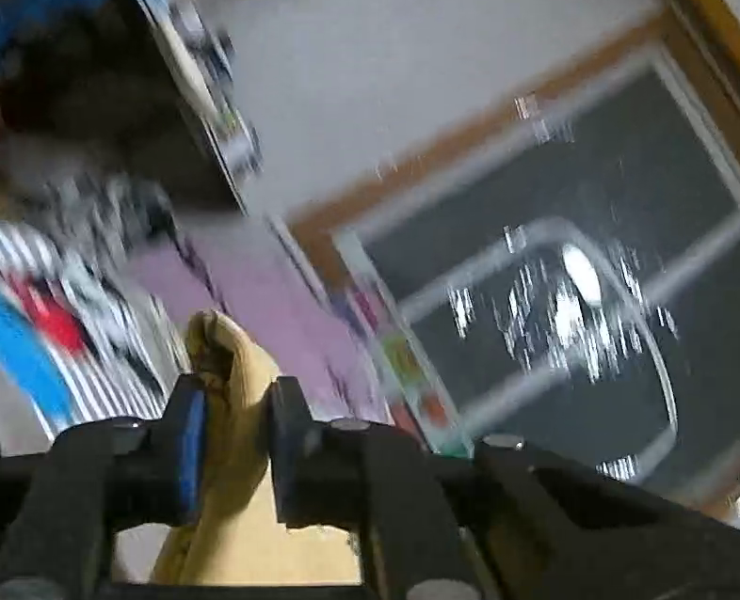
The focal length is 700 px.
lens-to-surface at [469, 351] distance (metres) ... 1.9
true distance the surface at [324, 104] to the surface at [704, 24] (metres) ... 1.3
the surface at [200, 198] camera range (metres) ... 1.9
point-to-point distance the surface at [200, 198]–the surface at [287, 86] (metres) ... 0.4
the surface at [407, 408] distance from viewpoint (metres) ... 1.9
